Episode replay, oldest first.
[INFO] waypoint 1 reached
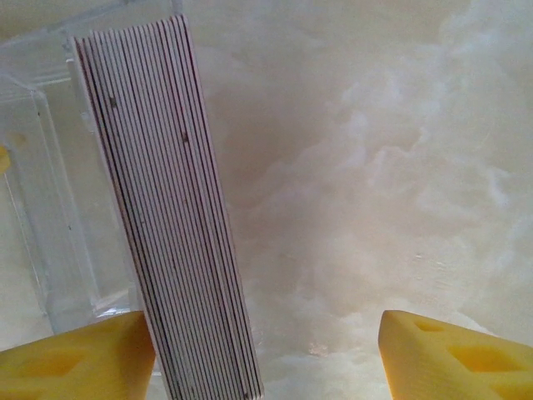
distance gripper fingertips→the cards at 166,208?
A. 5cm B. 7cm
A
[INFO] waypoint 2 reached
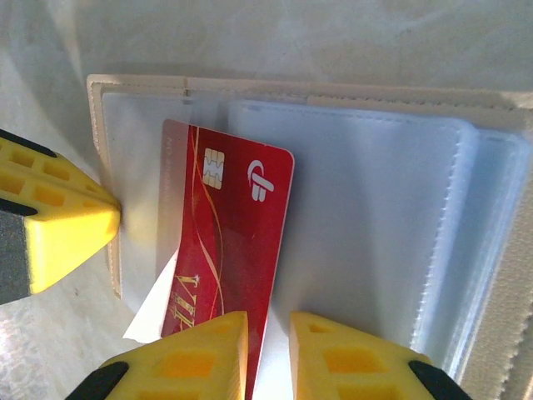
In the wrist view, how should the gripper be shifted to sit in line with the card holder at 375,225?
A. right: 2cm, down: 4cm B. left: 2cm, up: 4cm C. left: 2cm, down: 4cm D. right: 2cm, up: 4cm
D
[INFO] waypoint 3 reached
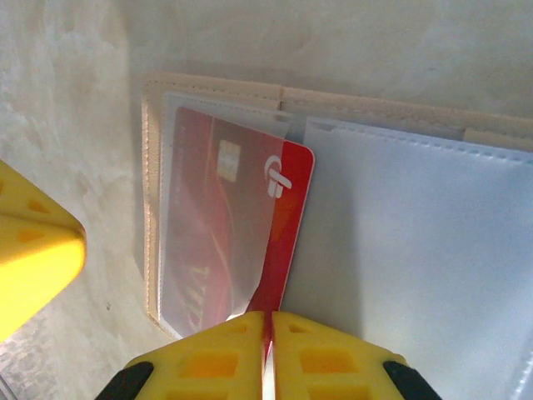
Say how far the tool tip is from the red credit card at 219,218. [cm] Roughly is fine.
4cm
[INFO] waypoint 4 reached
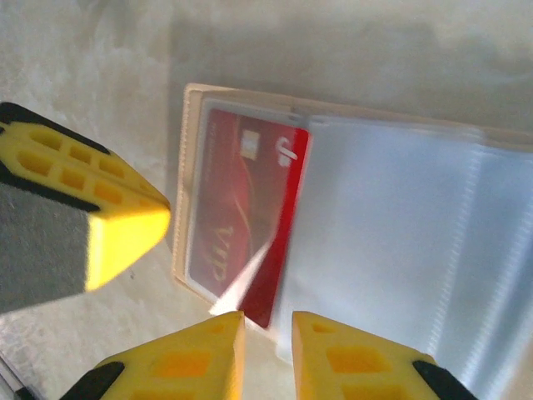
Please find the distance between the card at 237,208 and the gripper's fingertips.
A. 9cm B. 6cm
B
